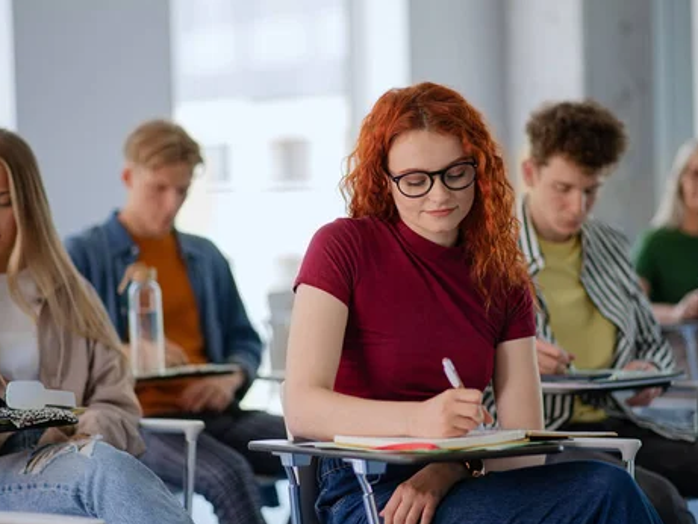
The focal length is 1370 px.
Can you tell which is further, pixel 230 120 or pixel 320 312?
pixel 230 120

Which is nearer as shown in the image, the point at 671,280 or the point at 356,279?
the point at 356,279

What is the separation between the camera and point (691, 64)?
7.29 metres

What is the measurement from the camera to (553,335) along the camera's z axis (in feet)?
11.4

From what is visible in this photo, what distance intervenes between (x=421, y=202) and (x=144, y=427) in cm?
104

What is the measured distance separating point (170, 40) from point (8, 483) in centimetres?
324

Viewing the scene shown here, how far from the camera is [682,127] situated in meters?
7.26

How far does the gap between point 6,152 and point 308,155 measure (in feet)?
13.9

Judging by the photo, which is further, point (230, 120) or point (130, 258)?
point (230, 120)

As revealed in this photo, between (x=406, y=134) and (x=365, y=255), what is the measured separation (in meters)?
0.23

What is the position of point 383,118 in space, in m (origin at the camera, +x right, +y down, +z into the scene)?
(0.06, -0.26, 2.49)

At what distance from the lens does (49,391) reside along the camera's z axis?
2692 mm

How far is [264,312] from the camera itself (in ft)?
23.4

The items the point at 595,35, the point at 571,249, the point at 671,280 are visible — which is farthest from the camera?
the point at 595,35

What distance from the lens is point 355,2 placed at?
7262mm

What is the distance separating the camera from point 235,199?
698 cm

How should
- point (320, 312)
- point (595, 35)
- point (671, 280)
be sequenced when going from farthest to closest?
point (595, 35)
point (671, 280)
point (320, 312)

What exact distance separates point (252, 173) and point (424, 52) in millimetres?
1094

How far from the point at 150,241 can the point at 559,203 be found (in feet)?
4.15

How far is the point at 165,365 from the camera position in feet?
12.7

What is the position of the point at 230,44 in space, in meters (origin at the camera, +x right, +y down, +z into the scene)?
(-0.60, -1.10, 6.93)

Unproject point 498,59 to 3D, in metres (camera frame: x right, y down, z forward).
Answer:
(0.81, -1.10, 7.45)

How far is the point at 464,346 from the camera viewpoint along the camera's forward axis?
250 cm
